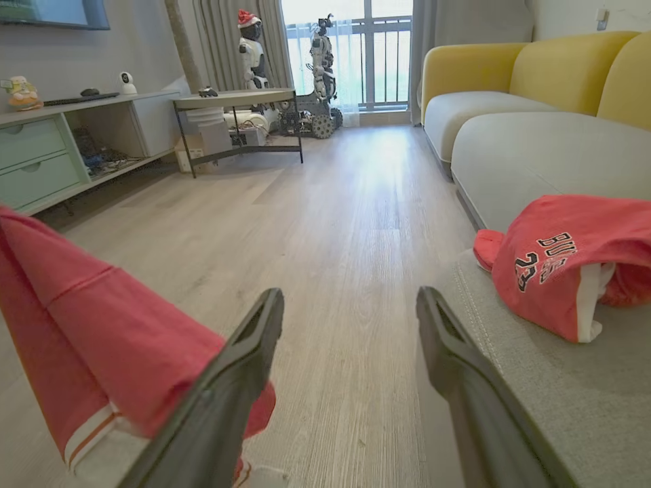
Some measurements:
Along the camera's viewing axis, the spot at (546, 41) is 190.4 centimetres out.
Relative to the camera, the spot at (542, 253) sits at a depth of 26.9 centimetres.
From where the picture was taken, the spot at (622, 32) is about 130.7 centimetres away.
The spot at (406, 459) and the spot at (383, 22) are 374.6 centimetres apart.
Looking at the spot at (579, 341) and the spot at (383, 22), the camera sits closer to the spot at (579, 341).
